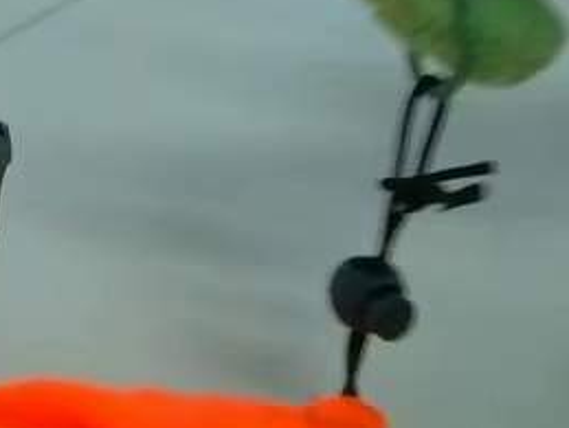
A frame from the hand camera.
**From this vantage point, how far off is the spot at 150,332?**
0.231 m.

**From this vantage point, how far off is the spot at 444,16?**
0.150 m.

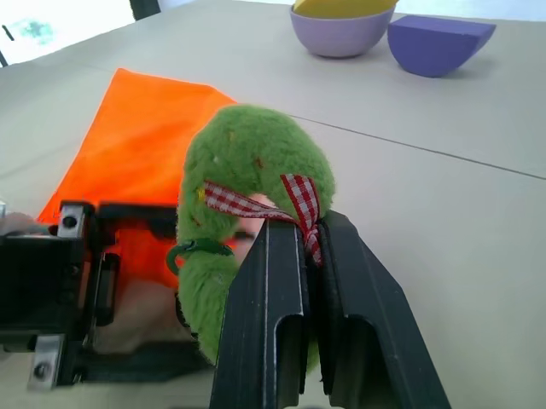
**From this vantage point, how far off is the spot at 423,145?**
0.272 m.

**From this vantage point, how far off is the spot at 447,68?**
0.342 m.

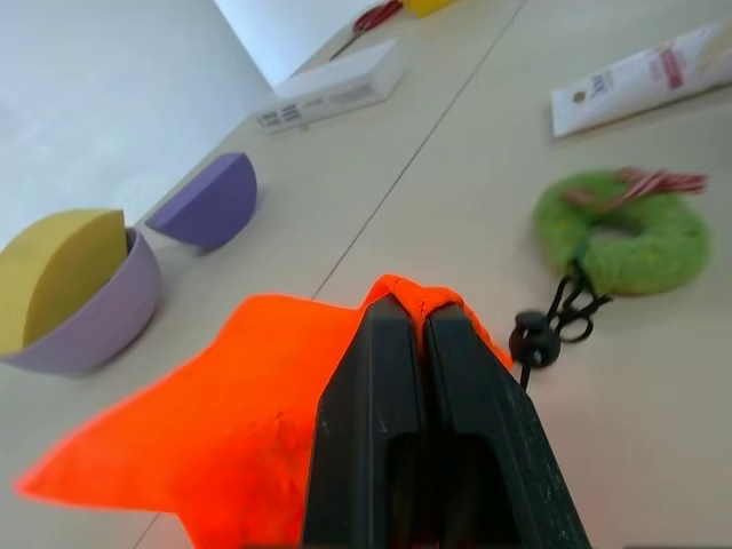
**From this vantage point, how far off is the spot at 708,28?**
0.242 m.

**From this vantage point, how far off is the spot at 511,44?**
0.406 m.

